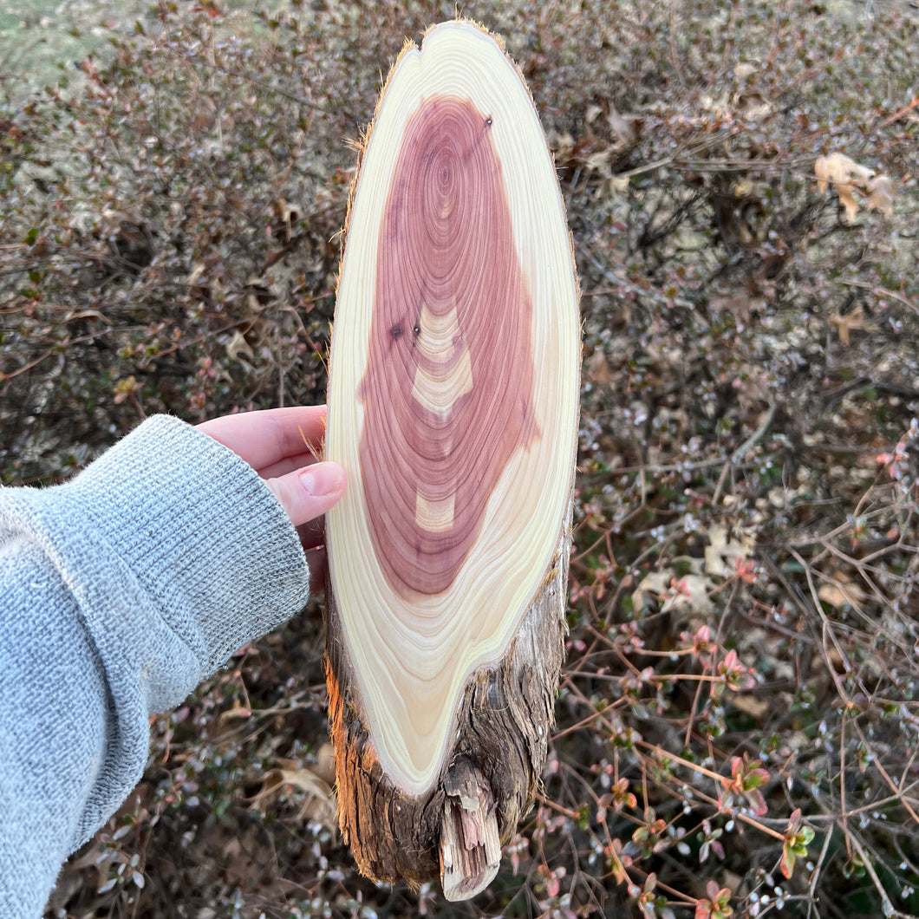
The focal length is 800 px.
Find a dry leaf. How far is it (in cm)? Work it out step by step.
Position in the image: (854, 183)
Endpoints: (814, 163), (892, 205)
Size in pixels = √((892 - 814)² + (205 - 163)²) = 89 px
True size ≈ 6.3 cm
Depth = focal length × true size / size in pixels = 800 × 6.3 / 89 = 56.6 cm
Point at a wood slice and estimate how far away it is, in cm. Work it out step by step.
Position in the image: (448, 464)
Endpoints: (448, 895), (461, 20)
Size in pixels = √((461 - 448)² + (895 - 20)²) = 875 px
True size ≈ 44.1 cm
Depth = focal length × true size / size in pixels = 800 × 44.1 / 875 = 40.3 cm
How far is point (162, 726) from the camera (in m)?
0.52
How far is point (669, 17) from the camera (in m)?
0.70
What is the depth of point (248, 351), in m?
0.61
